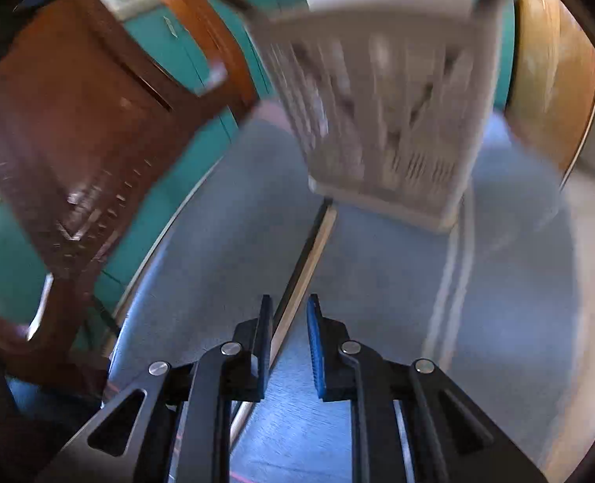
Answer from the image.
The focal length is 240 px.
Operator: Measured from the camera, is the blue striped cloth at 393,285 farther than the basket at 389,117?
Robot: Yes
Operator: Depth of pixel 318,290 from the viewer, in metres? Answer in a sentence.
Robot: From where the picture was taken, pixel 318,290 is about 0.168 m away.
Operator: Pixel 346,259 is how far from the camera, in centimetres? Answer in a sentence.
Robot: The distance between the lens and pixel 346,259 is 17.5 cm.
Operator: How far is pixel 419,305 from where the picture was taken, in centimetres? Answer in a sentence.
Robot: The z-distance from the camera to pixel 419,305 is 14.3 cm.
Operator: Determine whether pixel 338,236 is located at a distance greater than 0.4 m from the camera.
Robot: No
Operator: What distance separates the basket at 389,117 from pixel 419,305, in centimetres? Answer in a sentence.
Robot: The direct distance between the basket at 389,117 and pixel 419,305 works out to 11.9 cm.
